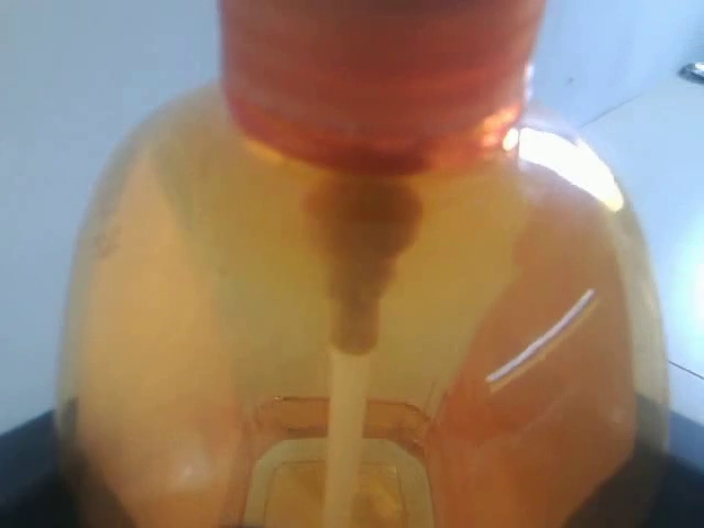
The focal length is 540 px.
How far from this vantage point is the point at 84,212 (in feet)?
1.47

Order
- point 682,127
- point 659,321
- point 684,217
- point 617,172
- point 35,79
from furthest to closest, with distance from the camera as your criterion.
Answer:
point 682,127 → point 617,172 → point 684,217 → point 659,321 → point 35,79

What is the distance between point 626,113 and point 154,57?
1146 mm

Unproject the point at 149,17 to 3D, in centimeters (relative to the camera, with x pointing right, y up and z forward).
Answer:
(-15.3, 16.9, 41.6)

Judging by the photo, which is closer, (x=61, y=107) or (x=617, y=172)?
(x=61, y=107)

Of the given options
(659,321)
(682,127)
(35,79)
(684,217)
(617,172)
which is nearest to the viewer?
(35,79)

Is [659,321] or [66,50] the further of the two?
[659,321]

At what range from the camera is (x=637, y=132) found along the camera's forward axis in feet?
3.77

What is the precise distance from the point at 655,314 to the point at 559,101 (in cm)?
40.1

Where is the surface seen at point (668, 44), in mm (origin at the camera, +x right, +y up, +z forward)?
(676, 414, 1162)

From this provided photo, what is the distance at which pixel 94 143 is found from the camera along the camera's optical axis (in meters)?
0.43

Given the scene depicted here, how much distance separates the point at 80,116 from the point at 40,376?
0.770 feet

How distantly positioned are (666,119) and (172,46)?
116.2cm

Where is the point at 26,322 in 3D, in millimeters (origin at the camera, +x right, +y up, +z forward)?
(-266, -69, 451)

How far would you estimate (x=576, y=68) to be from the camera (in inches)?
35.05

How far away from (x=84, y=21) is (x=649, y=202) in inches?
32.96

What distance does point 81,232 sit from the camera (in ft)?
1.49

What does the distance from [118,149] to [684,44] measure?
50.83 inches

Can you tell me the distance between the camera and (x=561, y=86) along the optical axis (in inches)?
34.46

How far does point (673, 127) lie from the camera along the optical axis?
1.18 metres

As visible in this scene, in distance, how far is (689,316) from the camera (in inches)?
25.28

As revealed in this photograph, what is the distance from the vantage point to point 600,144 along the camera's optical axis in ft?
3.59

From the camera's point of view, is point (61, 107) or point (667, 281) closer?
point (61, 107)
